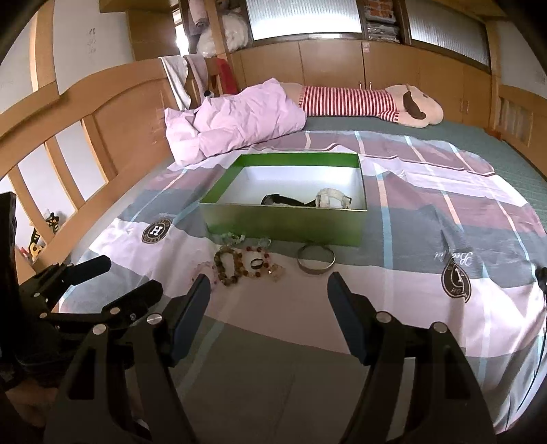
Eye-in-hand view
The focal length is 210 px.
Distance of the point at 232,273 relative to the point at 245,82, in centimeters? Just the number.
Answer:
130.9
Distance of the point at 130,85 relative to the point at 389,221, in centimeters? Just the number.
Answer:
85.2
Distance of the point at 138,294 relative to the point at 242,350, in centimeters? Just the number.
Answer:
15.5
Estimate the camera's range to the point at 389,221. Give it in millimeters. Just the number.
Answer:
337
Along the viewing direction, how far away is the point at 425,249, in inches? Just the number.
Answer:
10.8
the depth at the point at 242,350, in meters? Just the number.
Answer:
0.216
